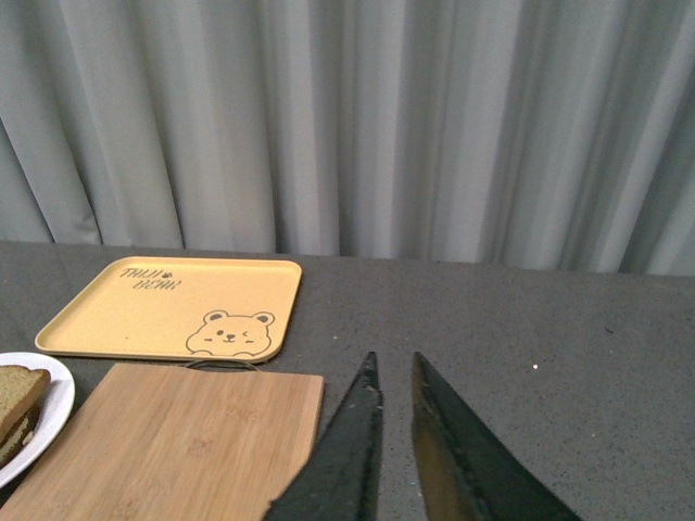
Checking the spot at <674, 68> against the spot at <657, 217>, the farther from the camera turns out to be the spot at <657, 217>.
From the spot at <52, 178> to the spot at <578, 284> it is 33 inches.
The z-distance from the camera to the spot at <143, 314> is 23 inches.
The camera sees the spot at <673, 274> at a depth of 27 inches.
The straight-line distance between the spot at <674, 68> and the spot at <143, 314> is 30 inches.
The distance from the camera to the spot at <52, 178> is 27 inches.
